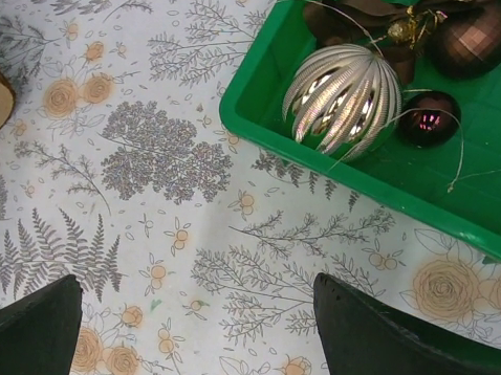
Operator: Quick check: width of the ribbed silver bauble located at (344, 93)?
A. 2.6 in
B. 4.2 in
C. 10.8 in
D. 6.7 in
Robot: A
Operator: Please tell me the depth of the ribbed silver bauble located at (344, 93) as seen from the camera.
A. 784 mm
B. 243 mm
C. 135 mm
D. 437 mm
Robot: B
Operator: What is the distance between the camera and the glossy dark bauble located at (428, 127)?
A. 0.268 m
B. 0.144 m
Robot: A
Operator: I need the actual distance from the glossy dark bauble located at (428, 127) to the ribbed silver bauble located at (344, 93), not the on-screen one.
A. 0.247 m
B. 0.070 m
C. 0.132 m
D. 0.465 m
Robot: B
